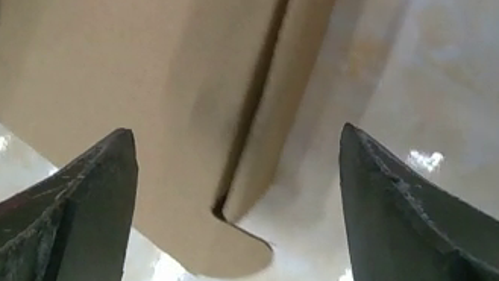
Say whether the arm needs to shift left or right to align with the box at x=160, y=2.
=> Left, as far as I can tell.
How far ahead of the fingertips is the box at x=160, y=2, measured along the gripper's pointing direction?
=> That'd be 3.9 centimetres.
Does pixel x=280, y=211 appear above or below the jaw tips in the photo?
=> In the photo, pixel x=280, y=211 is below the jaw tips.
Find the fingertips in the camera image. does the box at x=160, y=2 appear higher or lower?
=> The box at x=160, y=2 is higher in the camera image.
